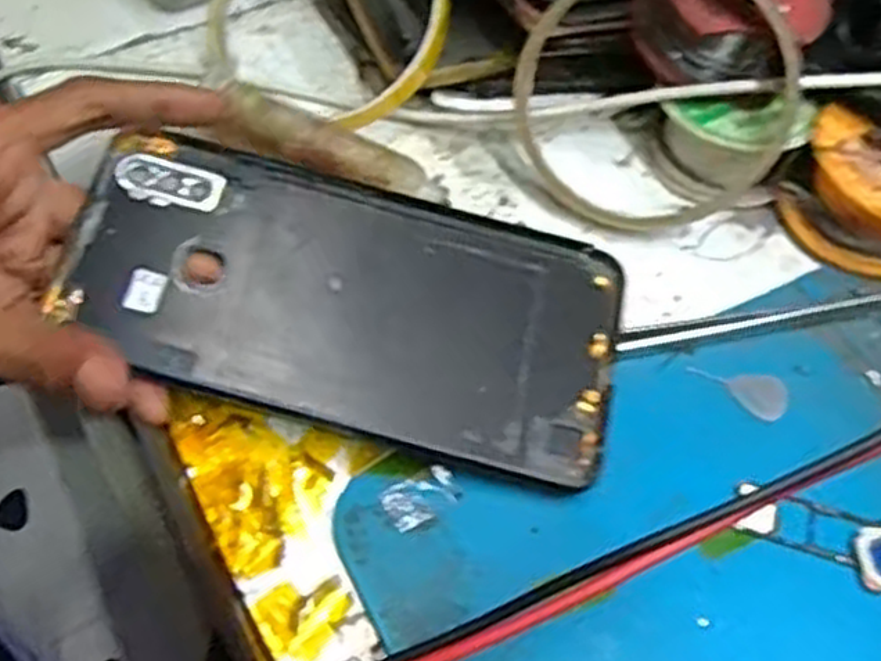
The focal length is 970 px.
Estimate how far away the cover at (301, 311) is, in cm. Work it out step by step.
Opposite edges: (74, 231), (611, 381)
Actual size ≈ 16.1 cm
Size in the image = √((611 - 74)² + (381 - 231)²) = 558 px
Depth = focal length × actual size / size in the image = 970 × 16.1 / 558 = 28.0 cm
